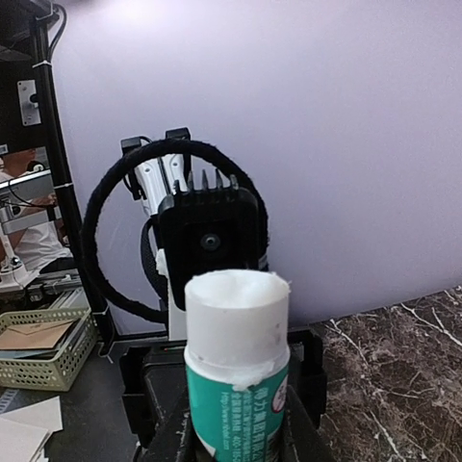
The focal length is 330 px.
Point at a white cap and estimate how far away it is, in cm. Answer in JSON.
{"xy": [237, 307], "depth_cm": 5.6}
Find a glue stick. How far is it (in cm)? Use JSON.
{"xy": [237, 351], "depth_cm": 5.7}
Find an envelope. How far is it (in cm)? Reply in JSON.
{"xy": [39, 336], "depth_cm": 59.8}
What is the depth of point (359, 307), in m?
0.69
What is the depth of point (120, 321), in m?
0.69
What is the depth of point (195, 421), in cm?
6.6
